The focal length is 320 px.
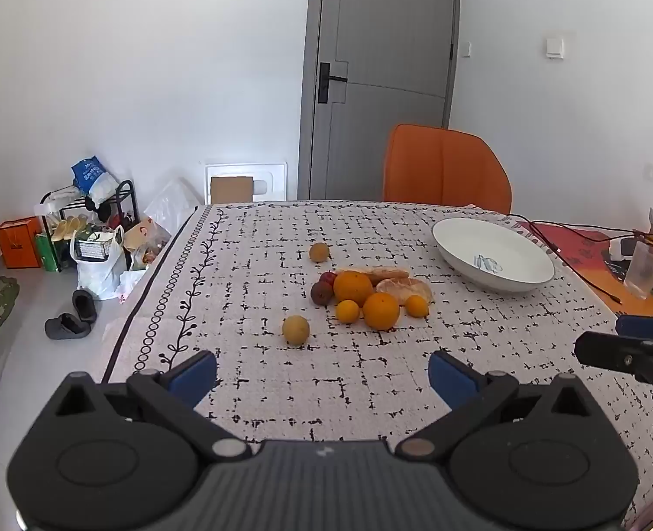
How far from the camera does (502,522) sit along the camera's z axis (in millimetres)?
34

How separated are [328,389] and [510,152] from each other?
57.05 inches

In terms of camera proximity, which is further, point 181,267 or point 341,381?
point 181,267

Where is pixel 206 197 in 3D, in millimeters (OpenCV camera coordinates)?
(-682, -392, 1726)

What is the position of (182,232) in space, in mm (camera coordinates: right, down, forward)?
(-236, -56, 492)

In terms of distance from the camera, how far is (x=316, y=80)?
1.54m

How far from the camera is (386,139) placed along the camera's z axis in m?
1.76

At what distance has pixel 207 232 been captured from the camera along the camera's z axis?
492mm

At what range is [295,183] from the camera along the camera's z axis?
1.82 m

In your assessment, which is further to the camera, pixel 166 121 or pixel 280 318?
pixel 166 121

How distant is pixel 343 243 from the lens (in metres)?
0.48

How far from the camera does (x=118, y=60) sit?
126.2 cm

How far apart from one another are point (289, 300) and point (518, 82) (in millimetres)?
1457

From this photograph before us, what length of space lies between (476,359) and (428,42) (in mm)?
1892

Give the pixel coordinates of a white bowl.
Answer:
(457, 230)

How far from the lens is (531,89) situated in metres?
1.02

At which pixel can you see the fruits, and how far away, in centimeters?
(362, 295), 34.2 centimeters

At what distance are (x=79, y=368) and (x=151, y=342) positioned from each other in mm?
1209

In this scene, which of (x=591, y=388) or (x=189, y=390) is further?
(x=591, y=388)
